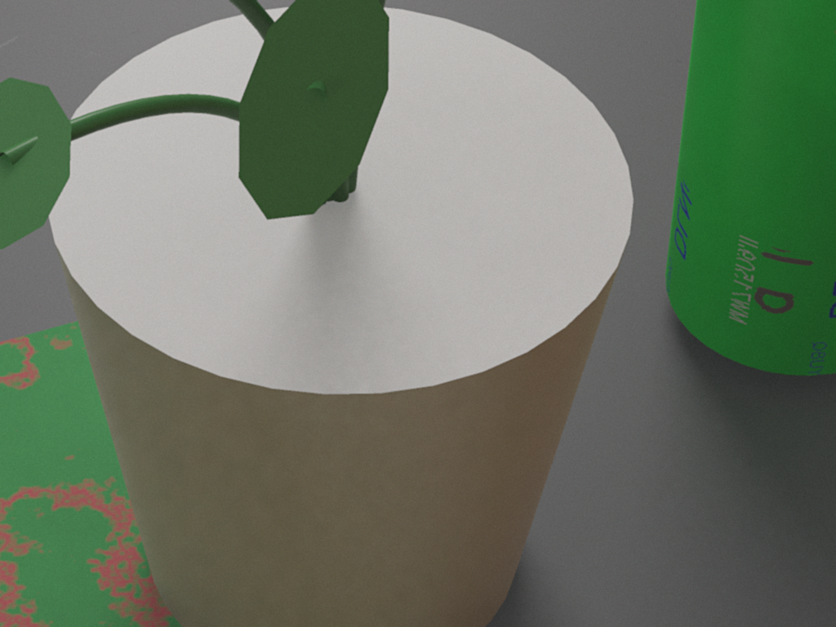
[request] Let me check the distance from the surface at (519, 154) to the surface at (446, 484).
[reply] 7.6cm
[request] I'm trying to tell which is farther from the camera, the surface at (326, 195) or the surface at (519, 154).
[reply] the surface at (519, 154)
[request] What's the distance to the surface at (104, 328) from the camera position?
[reply] 70.1cm
[request] Can you tell how far the surface at (352, 489) is from the camera?
[reply] 70.8cm
[request] Camera distance of the surface at (550, 82)?
[reply] 75.4cm
[request] 50cm — is the surface at (234, 536) closer than that to the camera?
[reply] no
[request] How far is the surface at (446, 484) from me, looking through this camera?
[reply] 71.5cm
